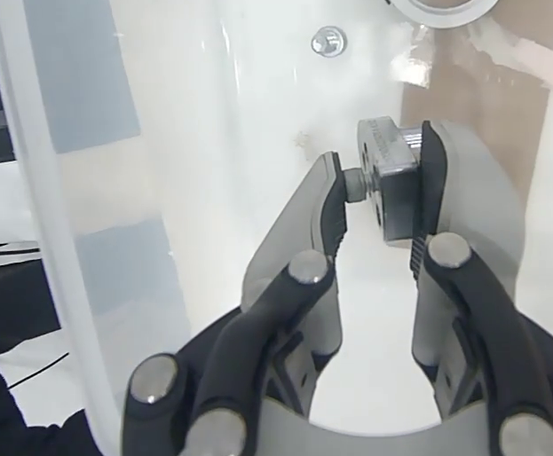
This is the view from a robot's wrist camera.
The depth of the small nut at [325, 39] is 16.8 cm.
In camera coordinates, the spot at [529, 342] has a depth of 6.9 cm.
The spot at [357, 100] has a depth from the camera of 17.6 cm.
From the viewpoint of this photo, the spot at [409, 217] is 11.8 cm away.
Relative to the camera, the spot at [439, 187] is deeper than the spot at [481, 338] by 3.0 cm.
The spot at [11, 27] lies at roughly 10.1 cm from the camera.
From the viewpoint of this photo, the spot at [200, 311] is 24.8 cm away.
